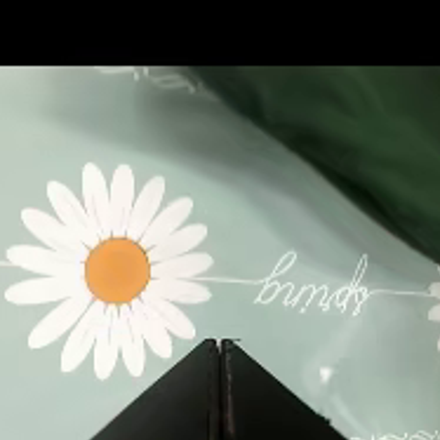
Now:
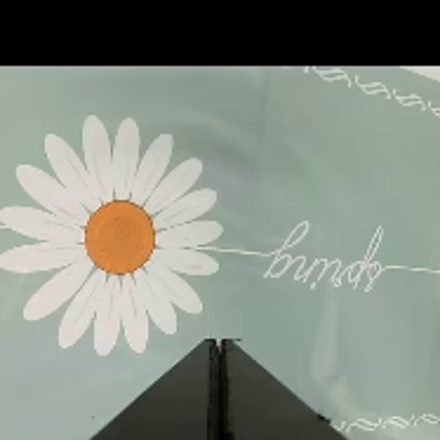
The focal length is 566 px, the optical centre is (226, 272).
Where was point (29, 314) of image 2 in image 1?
[33, 342]
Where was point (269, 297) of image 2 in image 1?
[259, 322]
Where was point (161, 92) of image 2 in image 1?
[152, 139]
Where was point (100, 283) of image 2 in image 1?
[99, 312]
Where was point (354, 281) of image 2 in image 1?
[342, 304]
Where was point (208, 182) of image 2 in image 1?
[198, 218]
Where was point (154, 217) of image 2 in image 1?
[148, 251]
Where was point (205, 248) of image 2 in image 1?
[197, 278]
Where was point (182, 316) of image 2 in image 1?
[176, 341]
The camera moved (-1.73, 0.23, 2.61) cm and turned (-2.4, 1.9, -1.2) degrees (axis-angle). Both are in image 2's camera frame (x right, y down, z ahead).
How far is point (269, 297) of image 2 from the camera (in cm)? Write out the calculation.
Match in image 1: (259, 322)
Lens distortion: small
Corrected for the turn = (259, 322) rotated by (2.4, -1.9, 1.2) degrees = (239, 299)
Disparity in x = 239 − 269 = -30 px
Pixels from centre = 239 − 226 = 13 px
Depth = (focal length × move right − pixels from centre × move ahead) / disparity = (566 × (-1.73) − 13 × 2.61) / (-30) = (-979.18 − 33.93) / (-30) = -1013.11 / (-30) = 33.8 cm
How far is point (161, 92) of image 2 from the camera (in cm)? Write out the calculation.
Match in image 1: (152, 139)
Lens distortion: small
Corrected for the turn = (152, 139) rotated by (2.4, -1.9, 1.2) degrees = (135, 111)
Disparity in x = 135 − 161 = -26 px
Pixels from centre = 135 − 226 = -91 px
Depth = (focal length × move right − pixels from centre × move ahead) / disparity = (566 × (-1.73) − (-91) × 2.61) / (-26) = (-979.18 − (-237.51)) / (-26) = -741.67 / (-26) = 28.5 cm
